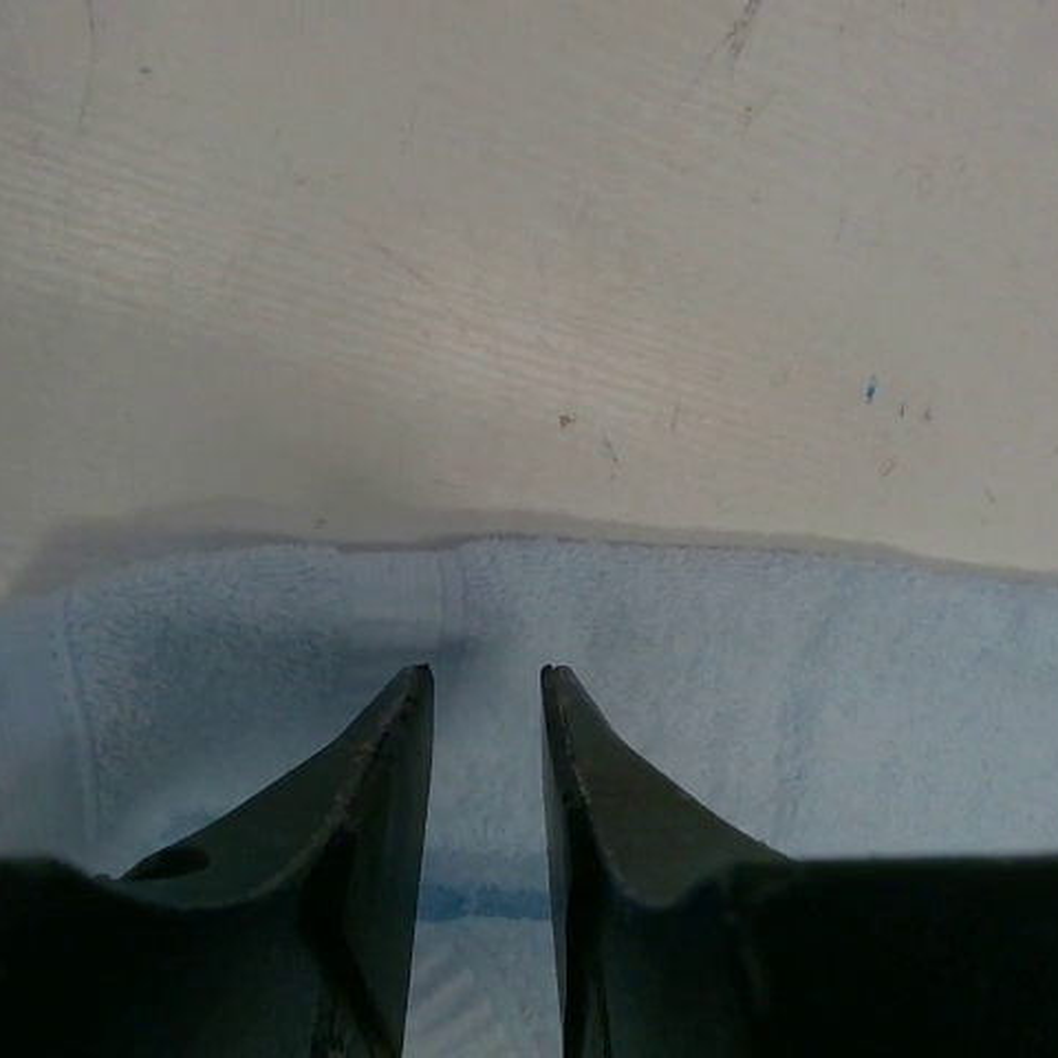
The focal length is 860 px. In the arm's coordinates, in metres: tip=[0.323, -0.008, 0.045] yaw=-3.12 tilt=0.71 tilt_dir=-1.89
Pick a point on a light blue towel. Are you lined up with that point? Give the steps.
Light blue towel: pixel (854, 706)
Spot straight below the gripper: (448, 623)
Gap right in the picture: about 0.103 m
Gap up in the picture: about -0.030 m
Picture right, in the arm's axes = (cos(yaw), sin(yaw)) = (cos(-3.12), sin(-3.12)) = (-1.000, -0.022)
Picture up, in the arm's axes = (-sin(yaw), cos(yaw)) = (0.022, -1.000)
Move = gap right * picture right + gap up * picture up = 0.103 * (-1.000, -0.022) + (-0.030) * (0.022, -1.000) = (-0.104, 0.028) m
New position = tip + move = (0.323, -0.008) + (-0.104, 0.028) = (0.219, 0.020) m
Length of the move = sqrt((-0.104)^2 + 0.028^2) = 0.108 m
Lined up (within 0.02 m)? 0.108 >= 0.02, so no
